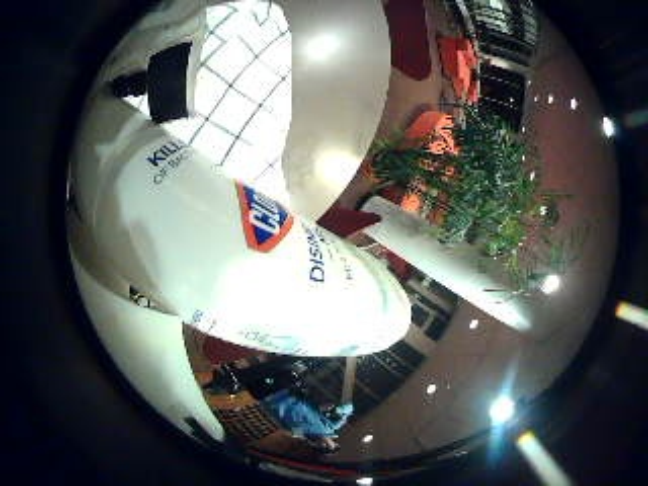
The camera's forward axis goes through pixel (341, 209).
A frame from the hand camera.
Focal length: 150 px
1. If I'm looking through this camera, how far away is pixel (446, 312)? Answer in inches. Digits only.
133.2
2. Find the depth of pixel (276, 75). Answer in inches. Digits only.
7.0
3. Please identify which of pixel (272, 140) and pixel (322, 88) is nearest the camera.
pixel (272, 140)
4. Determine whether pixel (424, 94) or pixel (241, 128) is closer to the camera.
pixel (241, 128)
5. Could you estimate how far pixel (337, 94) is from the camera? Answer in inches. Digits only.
11.9
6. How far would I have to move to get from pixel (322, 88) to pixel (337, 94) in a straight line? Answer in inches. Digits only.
1.6
